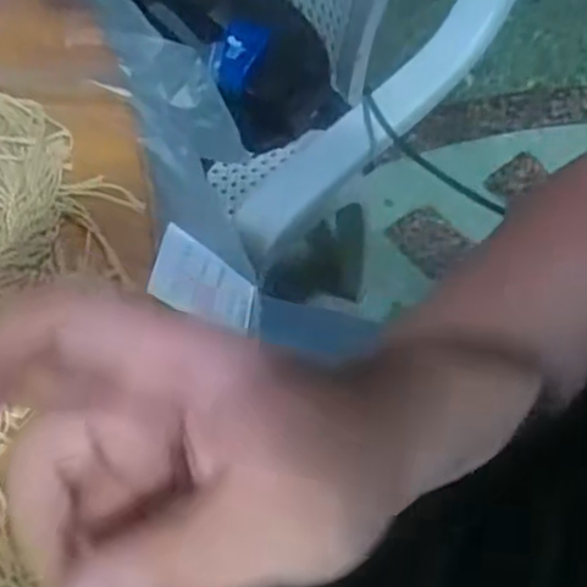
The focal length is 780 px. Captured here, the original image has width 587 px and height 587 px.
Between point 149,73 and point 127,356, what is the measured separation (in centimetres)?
29.9

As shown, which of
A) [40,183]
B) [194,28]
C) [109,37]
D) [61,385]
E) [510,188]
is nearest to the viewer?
[61,385]

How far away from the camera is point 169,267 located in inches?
16.69

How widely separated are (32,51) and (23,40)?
0.015 metres

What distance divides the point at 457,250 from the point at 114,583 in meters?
1.187

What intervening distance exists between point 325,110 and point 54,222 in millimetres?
552

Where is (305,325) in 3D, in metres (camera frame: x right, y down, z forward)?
(0.009, 0.027, 0.663)

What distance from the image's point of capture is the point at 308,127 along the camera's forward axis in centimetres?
89.7

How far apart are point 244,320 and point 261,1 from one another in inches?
23.17

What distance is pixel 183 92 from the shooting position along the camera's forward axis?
500mm

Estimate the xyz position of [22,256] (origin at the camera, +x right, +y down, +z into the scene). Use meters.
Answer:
(-0.139, -0.019, 0.387)

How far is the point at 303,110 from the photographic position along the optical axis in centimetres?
89.9

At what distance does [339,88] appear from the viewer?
0.916 meters

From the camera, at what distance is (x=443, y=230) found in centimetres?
133.7

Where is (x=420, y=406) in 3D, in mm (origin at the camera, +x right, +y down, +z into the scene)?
(45, 41, 286)

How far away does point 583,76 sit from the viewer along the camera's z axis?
152.0 centimetres

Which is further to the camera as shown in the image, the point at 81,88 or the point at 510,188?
the point at 510,188

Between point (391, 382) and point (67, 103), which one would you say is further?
point (67, 103)

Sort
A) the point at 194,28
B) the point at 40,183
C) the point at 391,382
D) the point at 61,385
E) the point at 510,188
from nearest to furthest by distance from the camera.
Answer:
the point at 61,385 → the point at 391,382 → the point at 40,183 → the point at 194,28 → the point at 510,188

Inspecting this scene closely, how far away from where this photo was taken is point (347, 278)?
122.3 cm

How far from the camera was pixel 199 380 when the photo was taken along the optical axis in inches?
8.68

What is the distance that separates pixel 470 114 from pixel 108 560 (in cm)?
135.4
